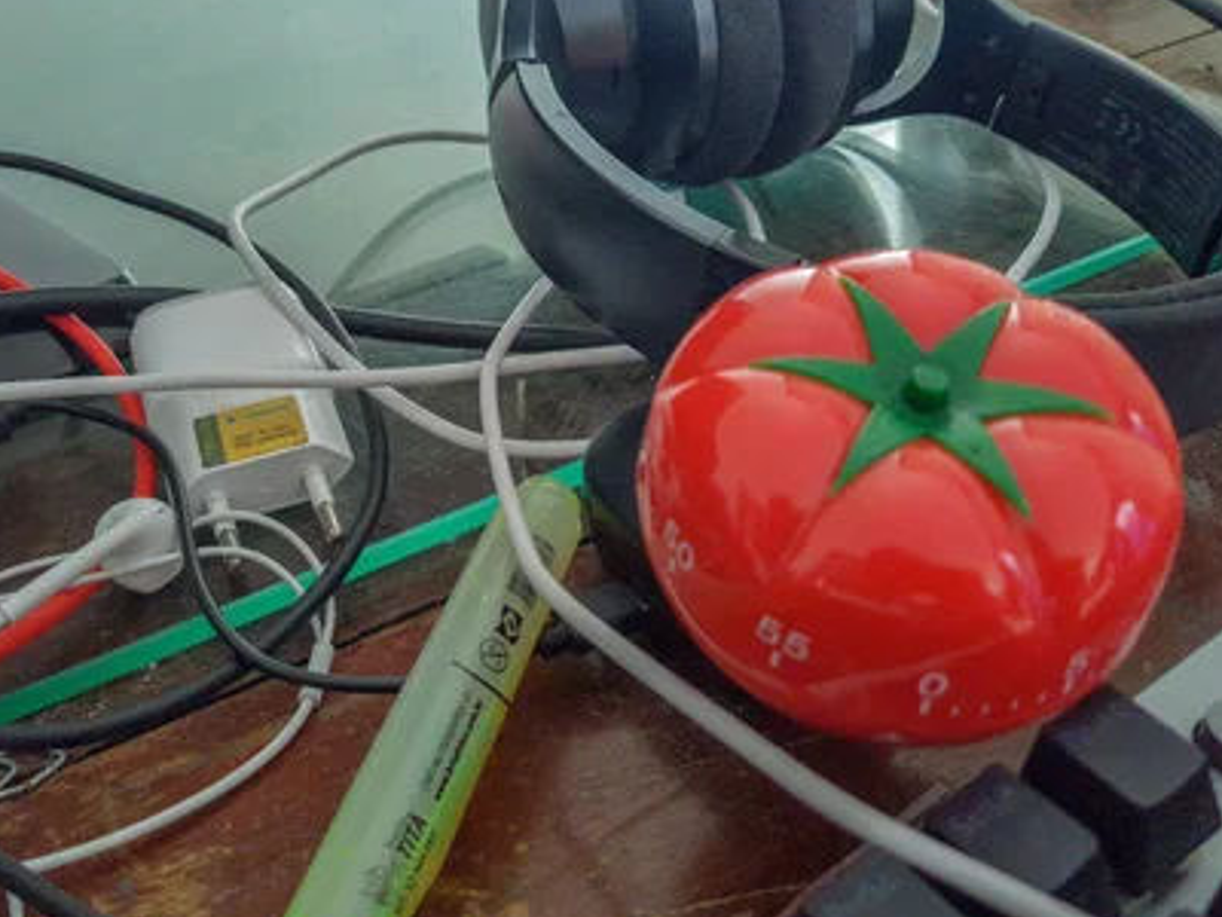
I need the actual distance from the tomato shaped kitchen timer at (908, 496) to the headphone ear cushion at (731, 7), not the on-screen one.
0.150 meters.
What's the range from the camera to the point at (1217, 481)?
0.356 meters.
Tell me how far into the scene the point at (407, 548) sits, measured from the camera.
0.359 meters.
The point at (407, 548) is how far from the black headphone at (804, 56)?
0.128 meters.
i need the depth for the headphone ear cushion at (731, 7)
0.363 meters.
